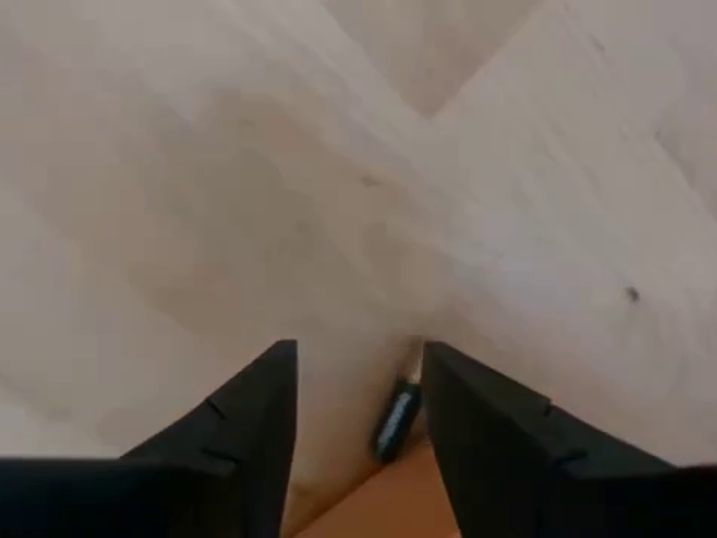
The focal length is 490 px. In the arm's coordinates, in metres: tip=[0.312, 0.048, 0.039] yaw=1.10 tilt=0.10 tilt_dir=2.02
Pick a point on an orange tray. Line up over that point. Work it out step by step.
Orange tray: pixel (394, 497)
Going straight down, the gripper lands at: (343, 289)
Gap right in the picture ≈ 0.016 m
Gap up in the picture ≈ -0.064 m
Picture right, in the arm's axes = (cos(yaw), sin(yaw)) = (cos(1.10), sin(1.10)) = (0.454, 0.891)
Picture up, in the arm's axes = (-sin(yaw), cos(yaw)) = (-0.891, 0.454)
Move = gap right · picture right + gap up · picture up = 0.016 · (0.454, 0.891) + (-0.064) · (-0.891, 0.454) = (0.064, -0.015) m
Target = tip + move = (0.312, 0.048) + (0.064, -0.015) = (0.376, 0.033) m
Distance to move = √(0.064² + (-0.015)²) = 0.066 m
Lined up already (within 0.02 m)? 0.066 ≥ 0.02, so no
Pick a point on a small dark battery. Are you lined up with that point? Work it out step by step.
Small dark battery: pixel (394, 420)
Going straight down, the gripper lands at: (343, 289)
Gap right in the picture ≈ 0.018 m
Gap up in the picture ≈ -0.046 m
Picture right, in the arm's axes = (cos(yaw), sin(yaw)) = (cos(1.10), sin(1.10)) = (0.454, 0.891)
Picture up, in the arm's axes = (-sin(yaw), cos(yaw)) = (-0.891, 0.454)
Move = gap right · picture right + gap up · picture up = 0.018 · (0.454, 0.891) + (-0.046) · (-0.891, 0.454) = (0.049, -0.005) m
Target = tip + move = (0.312, 0.048) + (0.049, -0.005) = (0.361, 0.043) m
Distance to move = √(0.049² + (-0.005)²) = 0.049 m
Lined up (within 0.02 m)? 0.049 ≥ 0.02, so no
